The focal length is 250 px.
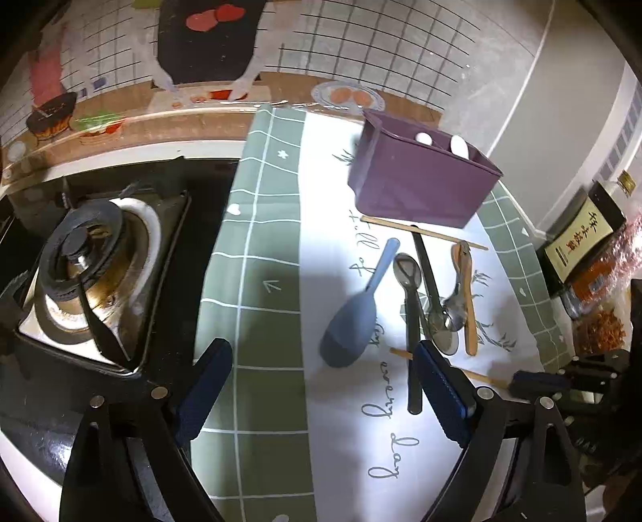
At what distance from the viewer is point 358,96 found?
30.8cm

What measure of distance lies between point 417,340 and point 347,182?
217 millimetres

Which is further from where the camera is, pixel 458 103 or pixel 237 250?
pixel 458 103

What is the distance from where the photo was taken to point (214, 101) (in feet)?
0.94

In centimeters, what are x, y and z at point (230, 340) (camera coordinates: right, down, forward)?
(-6.5, 5.0, 16.4)

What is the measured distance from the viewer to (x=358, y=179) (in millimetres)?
273

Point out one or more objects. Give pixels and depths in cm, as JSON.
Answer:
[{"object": "blue rice paddle", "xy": [353, 317], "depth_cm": 18.9}]

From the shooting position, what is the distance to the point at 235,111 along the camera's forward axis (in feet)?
0.99

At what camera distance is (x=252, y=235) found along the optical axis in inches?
8.75

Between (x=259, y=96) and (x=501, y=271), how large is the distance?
0.44 metres

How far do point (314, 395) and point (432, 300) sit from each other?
14.7 cm

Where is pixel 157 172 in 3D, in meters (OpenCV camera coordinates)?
(-0.160, -0.096, 0.186)

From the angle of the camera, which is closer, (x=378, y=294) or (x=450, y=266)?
(x=378, y=294)

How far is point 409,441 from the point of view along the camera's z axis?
0.481 ft

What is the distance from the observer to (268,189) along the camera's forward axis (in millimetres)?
268

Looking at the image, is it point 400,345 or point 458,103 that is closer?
point 400,345

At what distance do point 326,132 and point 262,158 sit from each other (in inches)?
4.58

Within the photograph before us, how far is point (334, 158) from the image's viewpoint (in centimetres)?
32.6
